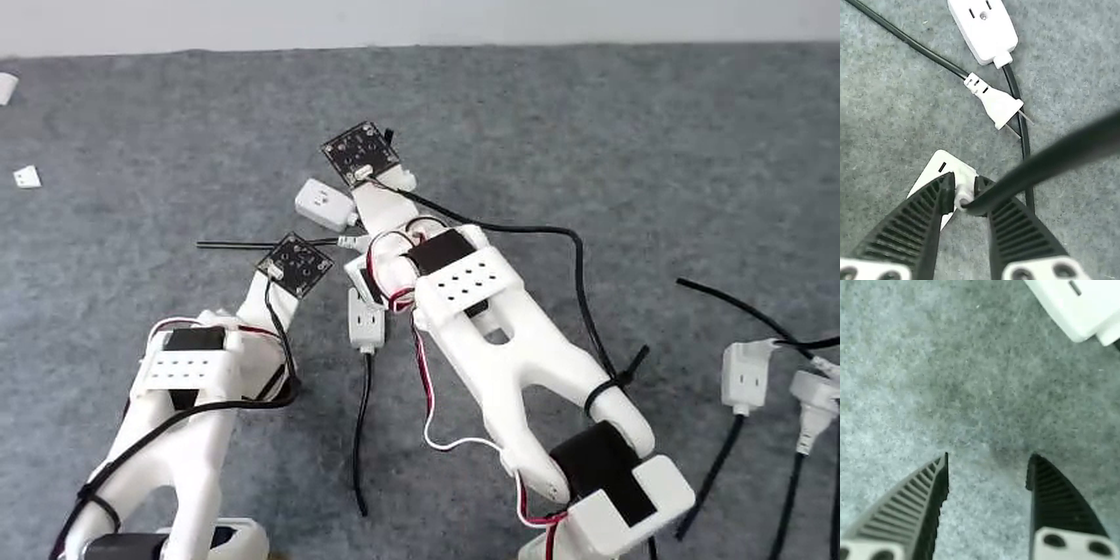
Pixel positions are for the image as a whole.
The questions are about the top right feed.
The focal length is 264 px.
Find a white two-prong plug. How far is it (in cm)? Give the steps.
Location: (996, 106)
Edges: (974, 73), (1011, 117)
Apparent span = √((1011 - 974)² + (117 - 73)²) = 57 px
Physical span ≈ 3.8 cm
Distance = focal length × physical span / apparent span = 264 × 3.8 / 57 = 17.6 cm
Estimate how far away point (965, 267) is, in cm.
18.3
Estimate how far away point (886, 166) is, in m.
0.19
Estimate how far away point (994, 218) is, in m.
0.10
